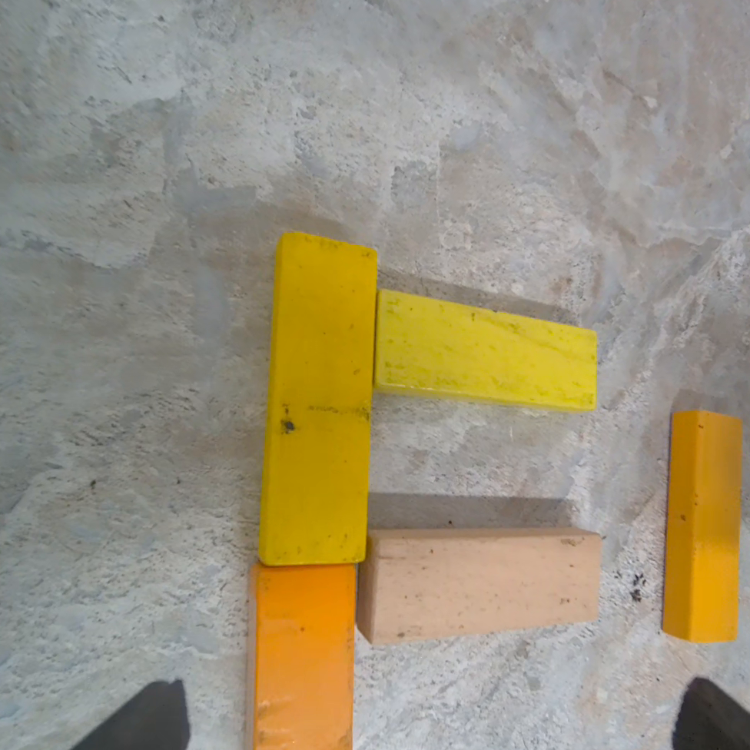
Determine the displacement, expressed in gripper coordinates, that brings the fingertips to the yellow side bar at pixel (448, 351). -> It's 0.6 cm right, 2.7 cm up and 9.3 cm forward in the gripper's frame.
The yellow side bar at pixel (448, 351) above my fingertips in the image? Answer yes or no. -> Yes.
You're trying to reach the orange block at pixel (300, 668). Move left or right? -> Left, no doubt.
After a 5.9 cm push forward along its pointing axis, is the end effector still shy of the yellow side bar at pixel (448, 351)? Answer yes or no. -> Yes.
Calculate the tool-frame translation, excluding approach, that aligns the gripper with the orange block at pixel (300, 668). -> The alignment correction needed for the orange block at pixel (300, 668) in the gripper frame is 3.6 cm left and 3.7 cm down.
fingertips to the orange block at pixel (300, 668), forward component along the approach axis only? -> 3.4 cm more.
